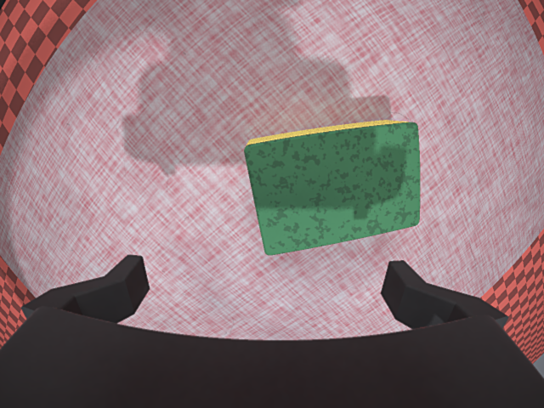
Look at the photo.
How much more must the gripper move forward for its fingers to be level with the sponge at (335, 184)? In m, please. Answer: Around 0.044 m
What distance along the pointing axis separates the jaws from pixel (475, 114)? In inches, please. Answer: Around 3.4 in
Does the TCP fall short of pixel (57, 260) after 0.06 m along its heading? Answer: Yes
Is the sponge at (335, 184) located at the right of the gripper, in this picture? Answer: Yes
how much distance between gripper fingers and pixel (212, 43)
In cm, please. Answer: Around 14.1 cm
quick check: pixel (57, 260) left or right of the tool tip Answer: Left
